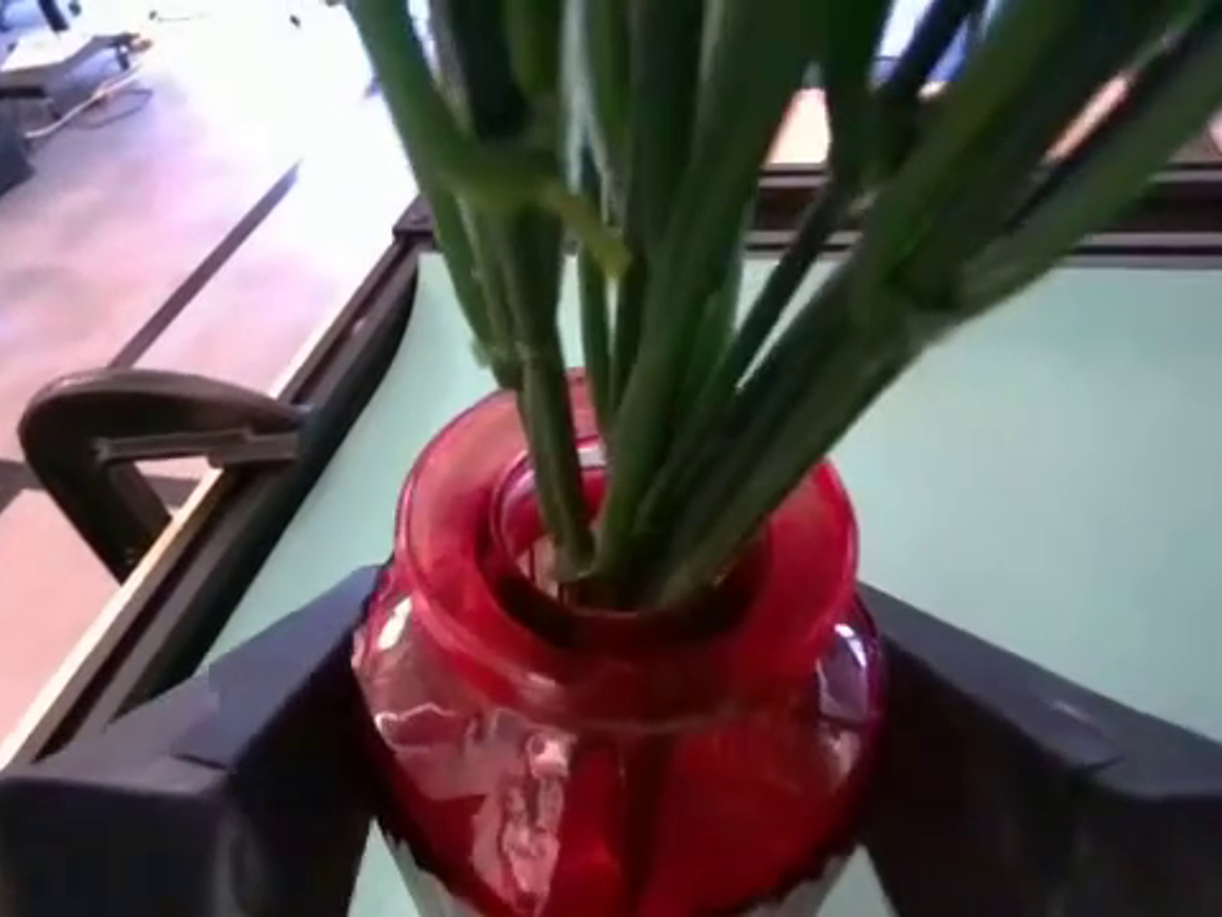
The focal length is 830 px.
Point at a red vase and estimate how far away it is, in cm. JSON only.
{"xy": [625, 752], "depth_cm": 7.0}
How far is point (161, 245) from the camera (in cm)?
235.9
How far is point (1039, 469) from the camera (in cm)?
21.5
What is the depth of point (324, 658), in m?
0.078
